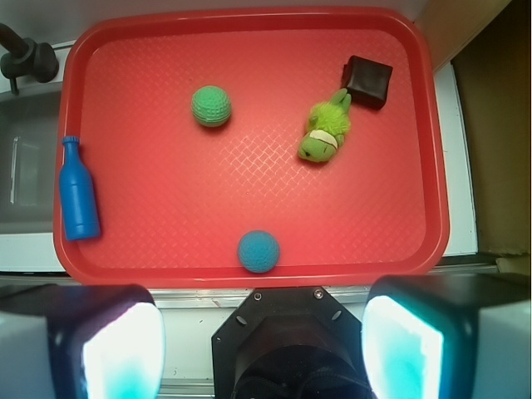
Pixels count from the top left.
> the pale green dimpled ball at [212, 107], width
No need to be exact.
~4 cm
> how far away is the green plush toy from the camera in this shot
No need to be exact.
~27 cm
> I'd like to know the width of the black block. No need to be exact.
~5 cm
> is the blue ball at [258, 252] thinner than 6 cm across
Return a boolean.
true
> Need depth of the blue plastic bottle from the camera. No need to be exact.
~28 cm
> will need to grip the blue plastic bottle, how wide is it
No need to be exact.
~3 cm
